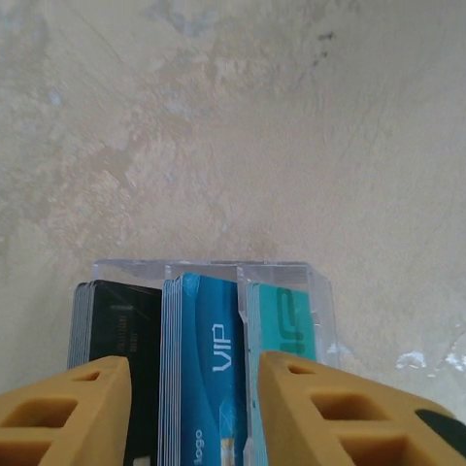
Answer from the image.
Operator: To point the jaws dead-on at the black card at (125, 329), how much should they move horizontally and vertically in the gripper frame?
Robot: left by 2.8 cm / down by 3.8 cm
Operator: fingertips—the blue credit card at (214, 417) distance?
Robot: 8.1 cm
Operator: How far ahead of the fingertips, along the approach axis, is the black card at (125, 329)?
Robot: 5.9 cm
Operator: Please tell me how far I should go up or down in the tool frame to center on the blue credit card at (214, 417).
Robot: down by 7.0 cm
